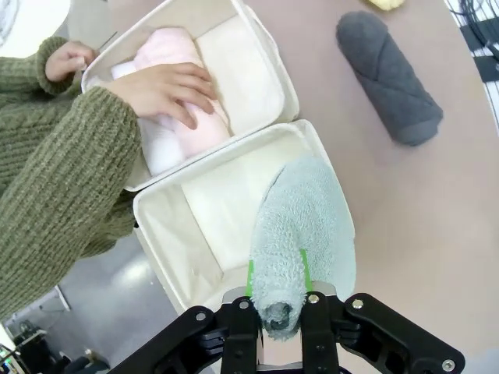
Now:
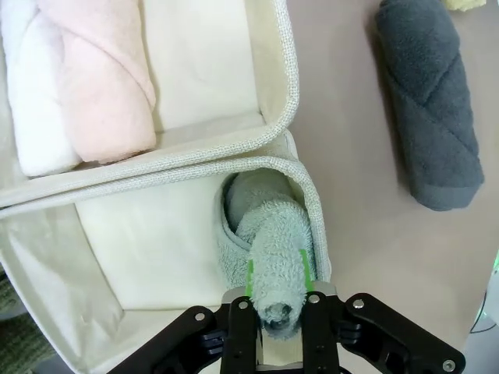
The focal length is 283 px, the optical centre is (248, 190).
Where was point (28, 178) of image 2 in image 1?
[154, 178]
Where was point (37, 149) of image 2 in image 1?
[160, 158]
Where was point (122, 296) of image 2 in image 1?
[220, 258]
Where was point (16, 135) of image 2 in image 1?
[143, 154]
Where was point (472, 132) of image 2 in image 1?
[415, 85]
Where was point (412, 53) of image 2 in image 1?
[357, 52]
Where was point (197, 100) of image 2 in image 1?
[250, 116]
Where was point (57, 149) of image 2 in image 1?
[173, 157]
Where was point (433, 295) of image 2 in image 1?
[458, 226]
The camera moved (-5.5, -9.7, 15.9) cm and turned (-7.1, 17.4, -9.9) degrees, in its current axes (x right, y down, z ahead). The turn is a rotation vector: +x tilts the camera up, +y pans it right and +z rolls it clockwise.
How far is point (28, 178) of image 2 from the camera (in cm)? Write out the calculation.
In image 1: (154, 178)
Lens distortion: too large to triangulate
Estimated depth ≈ 21.9 cm
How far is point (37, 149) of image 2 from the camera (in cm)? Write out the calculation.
In image 1: (160, 158)
Lens distortion: too large to triangulate
Estimated depth ≈ 20.8 cm
